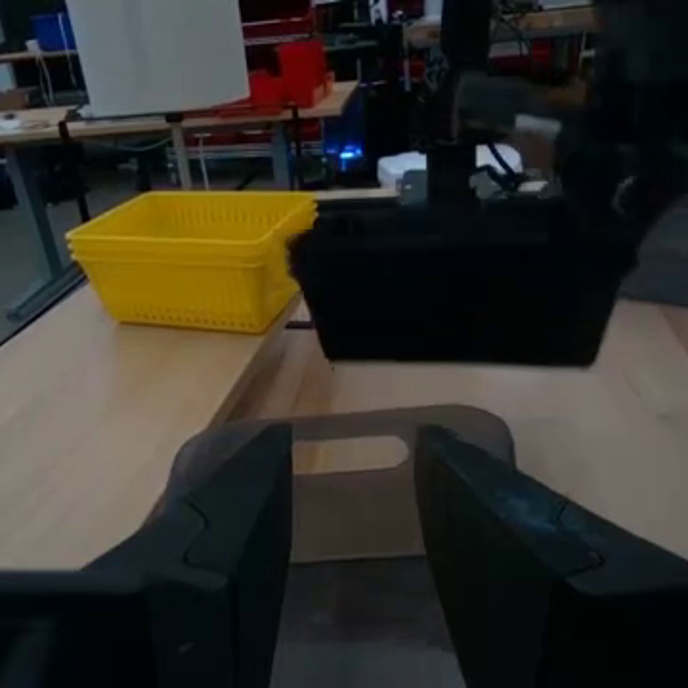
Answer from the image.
The estimated depth of the yellow basket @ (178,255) from the camera is 41.1 cm.
In this image, the yellow basket sits on the gripper's left.
